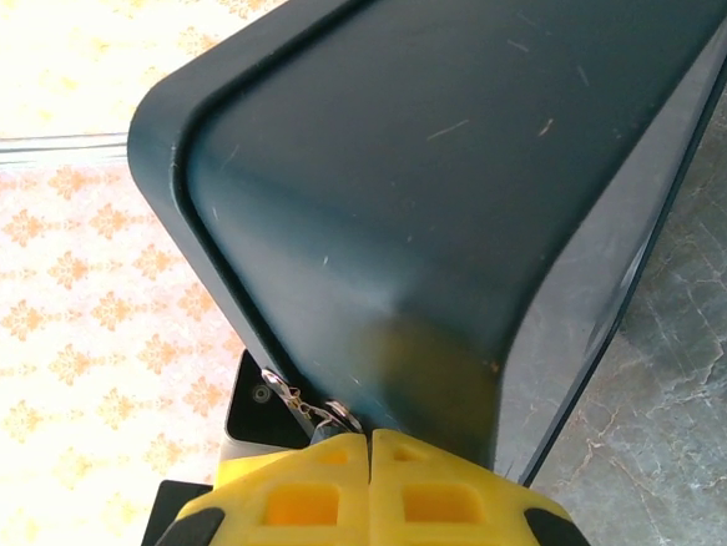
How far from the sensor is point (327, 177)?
70 millimetres

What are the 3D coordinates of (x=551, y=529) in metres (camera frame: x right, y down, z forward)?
(0.023, 0.031, 0.059)

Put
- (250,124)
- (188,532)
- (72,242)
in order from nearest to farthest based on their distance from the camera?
(188,532)
(250,124)
(72,242)

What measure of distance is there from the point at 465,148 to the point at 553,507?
0.164ft

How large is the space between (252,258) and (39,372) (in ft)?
2.517

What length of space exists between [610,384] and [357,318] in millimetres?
204

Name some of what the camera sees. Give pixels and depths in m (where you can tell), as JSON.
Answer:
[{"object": "small metal ring", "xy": [339, 414]}, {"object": "short chain", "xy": [296, 399]}, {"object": "dark blue box", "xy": [468, 162], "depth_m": 0.067}]

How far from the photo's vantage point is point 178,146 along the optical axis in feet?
0.263

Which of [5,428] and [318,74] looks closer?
[318,74]

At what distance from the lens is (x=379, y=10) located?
0.093 m

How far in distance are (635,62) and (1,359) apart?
84.4cm

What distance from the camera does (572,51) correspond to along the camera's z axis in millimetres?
76

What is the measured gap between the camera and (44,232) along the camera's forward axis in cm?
73.9

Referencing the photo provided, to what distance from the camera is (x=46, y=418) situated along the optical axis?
685mm

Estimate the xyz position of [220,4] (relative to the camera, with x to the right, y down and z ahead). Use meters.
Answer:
(-0.159, -0.299, 0.539)

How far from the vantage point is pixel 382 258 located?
0.208 ft

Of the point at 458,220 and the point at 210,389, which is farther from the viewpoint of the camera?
the point at 210,389

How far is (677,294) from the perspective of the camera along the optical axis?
0.608 ft
